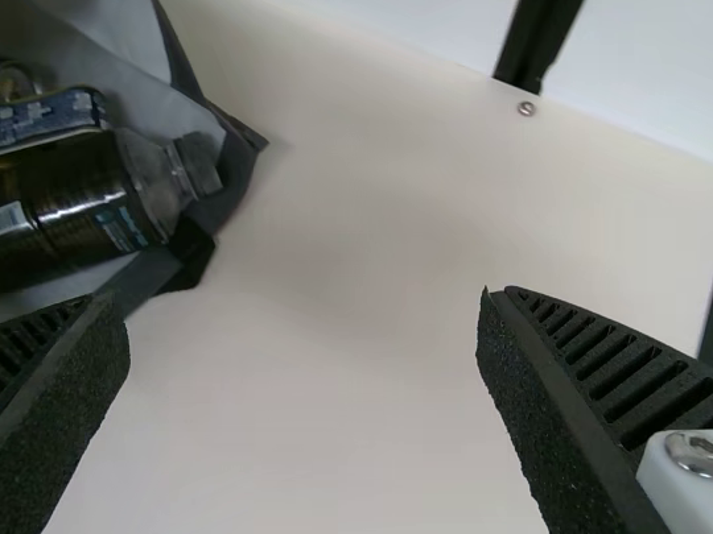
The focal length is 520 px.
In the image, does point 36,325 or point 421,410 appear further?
point 421,410

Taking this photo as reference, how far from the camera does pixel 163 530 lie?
0.27 m

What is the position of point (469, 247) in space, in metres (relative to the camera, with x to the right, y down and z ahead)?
(0.076, -0.013, 0.352)

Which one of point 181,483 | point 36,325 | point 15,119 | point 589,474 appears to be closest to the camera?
point 589,474

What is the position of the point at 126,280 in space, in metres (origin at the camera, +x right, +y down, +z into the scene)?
(-0.149, 0.008, 0.330)

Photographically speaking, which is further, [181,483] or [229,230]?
[229,230]

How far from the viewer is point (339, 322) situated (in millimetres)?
326

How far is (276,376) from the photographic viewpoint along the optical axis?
0.31 meters

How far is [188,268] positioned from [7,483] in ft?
0.91

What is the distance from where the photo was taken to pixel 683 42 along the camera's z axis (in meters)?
0.33

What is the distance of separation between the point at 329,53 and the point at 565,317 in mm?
378

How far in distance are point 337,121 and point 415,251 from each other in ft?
0.40

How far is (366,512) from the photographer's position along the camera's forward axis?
0.916ft

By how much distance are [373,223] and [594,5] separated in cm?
20.1

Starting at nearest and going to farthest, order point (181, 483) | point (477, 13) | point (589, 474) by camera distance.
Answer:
point (589, 474)
point (181, 483)
point (477, 13)

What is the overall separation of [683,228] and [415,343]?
0.21 m

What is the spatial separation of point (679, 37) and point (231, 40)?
325 millimetres

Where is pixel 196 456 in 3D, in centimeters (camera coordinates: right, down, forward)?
(-9.0, 10.7, 28.8)

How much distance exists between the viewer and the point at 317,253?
34.6cm

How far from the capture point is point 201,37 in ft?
1.41

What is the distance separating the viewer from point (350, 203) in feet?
1.19

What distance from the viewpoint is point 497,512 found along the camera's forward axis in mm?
282
